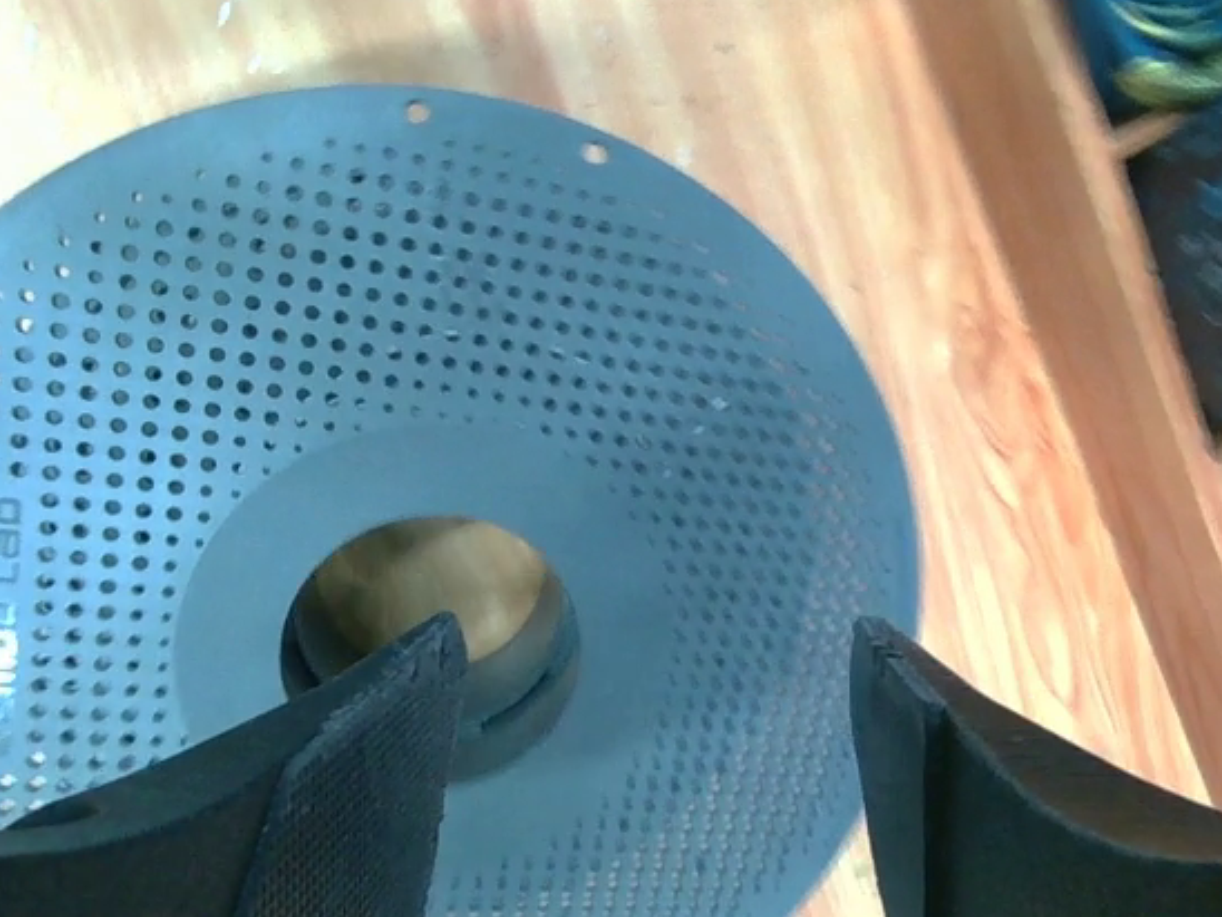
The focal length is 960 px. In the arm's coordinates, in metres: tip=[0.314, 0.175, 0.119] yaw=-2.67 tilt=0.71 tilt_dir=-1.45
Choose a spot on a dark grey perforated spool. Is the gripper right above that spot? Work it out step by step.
Dark grey perforated spool: at (355, 309)
Going straight down, the gripper lands at: (611, 576)
Error right in the image ≈ -0.043 m
Error up in the image ≈ 0.051 m
Image right, in the arm's axes = (cos(yaw), sin(yaw)) = (cos(-2.67), sin(-2.67)) = (-0.891, -0.454)
Image up, in the arm's axes = (-sin(yaw), cos(yaw)) = (0.454, -0.891)
Move = error right * image right + error up * image up = -0.043 * (-0.891, -0.454) + 0.051 * (0.454, -0.891) = (0.061, -0.026) m
New position = tip + move = (0.314, 0.175) + (0.061, -0.026) = (0.375, 0.149) m
Distance to move = sqrt(0.061^2 + (-0.026)^2) = 0.066 m
Lined up (within 0.02 m)? 0.066 >= 0.02, so no
